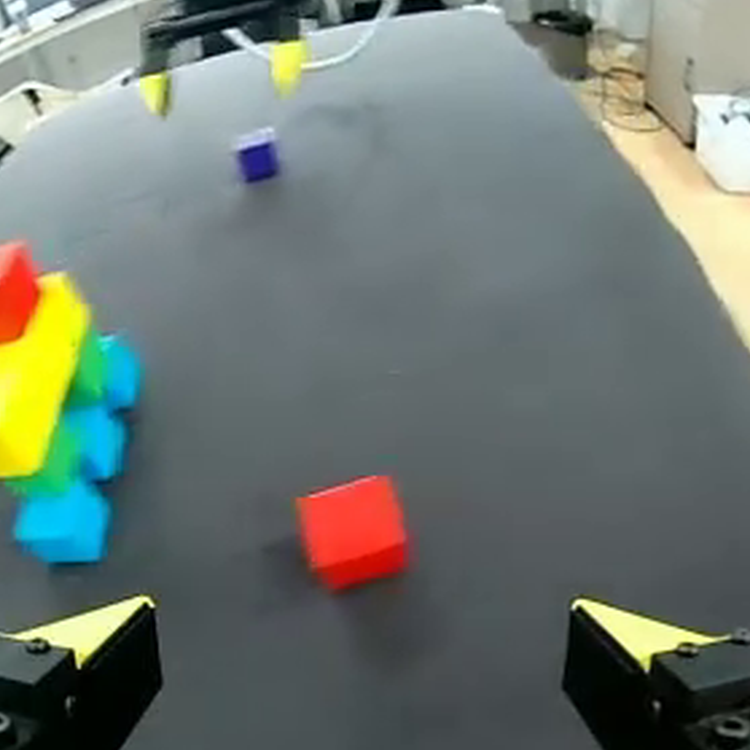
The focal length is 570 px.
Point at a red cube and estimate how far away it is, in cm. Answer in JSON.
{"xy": [353, 522], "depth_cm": 20.5}
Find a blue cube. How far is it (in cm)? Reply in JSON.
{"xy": [60, 525], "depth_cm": 22.3}
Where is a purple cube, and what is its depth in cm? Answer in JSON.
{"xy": [259, 159], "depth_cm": 39.8}
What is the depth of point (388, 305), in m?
0.308
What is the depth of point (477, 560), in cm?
21.6
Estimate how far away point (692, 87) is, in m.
1.444
